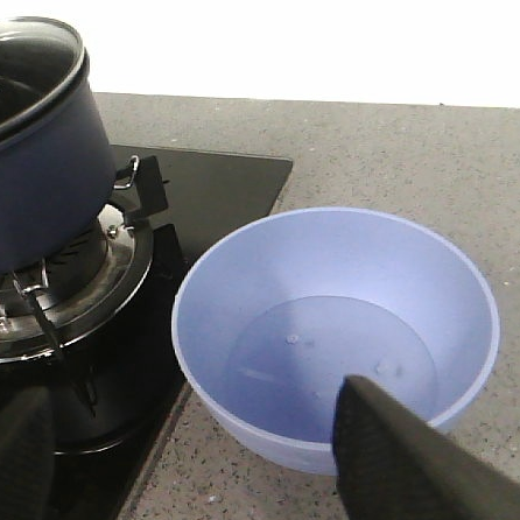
Q1. At what distance from the camera does the light blue bowl located at (337, 332) appear? Tell me briefly.
A1. Looks like 0.334 m.

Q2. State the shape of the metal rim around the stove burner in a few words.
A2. A round ring

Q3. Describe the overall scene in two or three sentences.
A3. An empty pale blue bowl sits on a speckled grey countertop beside a black gas stove. A dark blue pot with a glass lid rests on the burner at the left. Dark, blurry gripper fingers show at the bottom of the view.

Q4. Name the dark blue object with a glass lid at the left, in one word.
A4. Pot

